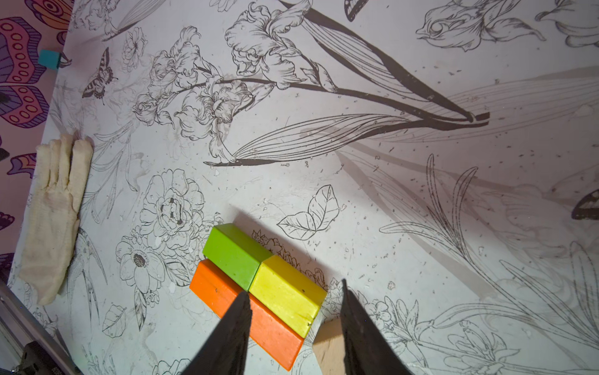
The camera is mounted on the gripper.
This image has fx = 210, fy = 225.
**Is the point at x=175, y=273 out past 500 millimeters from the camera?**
nope

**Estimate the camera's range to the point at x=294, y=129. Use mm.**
About 217 millimeters.

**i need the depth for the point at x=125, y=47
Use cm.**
Roughly 32.6 centimeters from the viewpoint.

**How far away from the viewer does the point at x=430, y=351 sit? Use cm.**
Maybe 16.4 centimeters.

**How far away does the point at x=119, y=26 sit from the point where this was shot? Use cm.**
Estimated at 33.5 centimeters.

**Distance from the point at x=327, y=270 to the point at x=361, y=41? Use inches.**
8.0 inches

